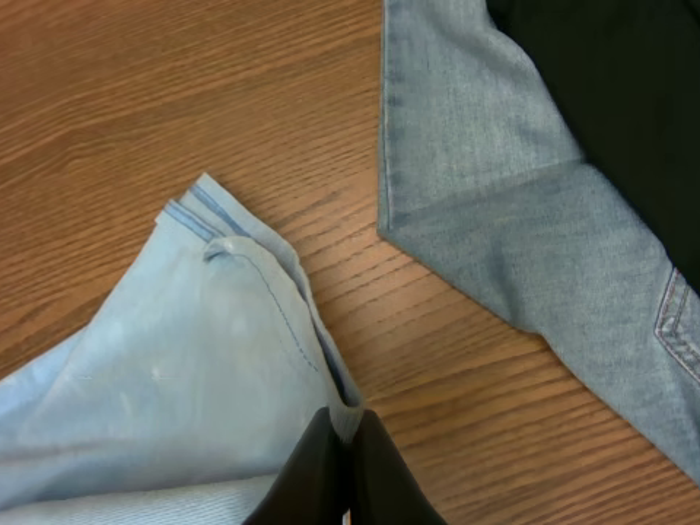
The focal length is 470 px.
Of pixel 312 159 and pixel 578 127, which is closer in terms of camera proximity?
pixel 578 127

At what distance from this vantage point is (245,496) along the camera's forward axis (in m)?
0.251

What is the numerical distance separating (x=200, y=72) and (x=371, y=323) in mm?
192

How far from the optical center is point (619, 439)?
252 mm

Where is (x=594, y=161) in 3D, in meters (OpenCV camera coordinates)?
(0.129, -0.054, 0.251)

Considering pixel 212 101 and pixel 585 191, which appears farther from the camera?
pixel 212 101

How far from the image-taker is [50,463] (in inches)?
10.29

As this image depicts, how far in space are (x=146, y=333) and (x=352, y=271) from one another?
0.401ft

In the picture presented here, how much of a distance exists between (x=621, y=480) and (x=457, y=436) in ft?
0.287

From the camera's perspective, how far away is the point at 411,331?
26.8 centimetres

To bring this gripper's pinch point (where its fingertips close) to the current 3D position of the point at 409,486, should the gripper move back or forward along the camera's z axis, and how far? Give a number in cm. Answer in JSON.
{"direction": "back", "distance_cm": 3.3}

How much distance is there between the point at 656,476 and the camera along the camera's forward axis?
0.248m

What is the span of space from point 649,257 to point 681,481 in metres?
0.118

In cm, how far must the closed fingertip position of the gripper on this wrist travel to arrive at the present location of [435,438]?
18.1

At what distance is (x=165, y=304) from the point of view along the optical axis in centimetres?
26.8

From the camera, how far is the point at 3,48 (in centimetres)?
31.3

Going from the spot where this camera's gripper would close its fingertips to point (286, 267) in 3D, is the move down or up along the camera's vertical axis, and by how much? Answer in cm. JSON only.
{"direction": "up", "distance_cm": 3.2}

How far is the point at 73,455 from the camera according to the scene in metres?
0.262

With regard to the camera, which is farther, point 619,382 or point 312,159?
point 312,159

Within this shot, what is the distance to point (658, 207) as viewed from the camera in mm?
242

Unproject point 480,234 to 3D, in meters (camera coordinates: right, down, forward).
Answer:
(0.070, -0.015, 0.254)

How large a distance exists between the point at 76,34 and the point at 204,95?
103mm

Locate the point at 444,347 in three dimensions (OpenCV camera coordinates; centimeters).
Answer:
(5.2, 4.8, 26.5)

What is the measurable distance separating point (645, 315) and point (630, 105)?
11.1cm

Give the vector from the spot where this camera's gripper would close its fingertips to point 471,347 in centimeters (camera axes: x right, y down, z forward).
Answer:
(6.9, 1.3, 16.9)
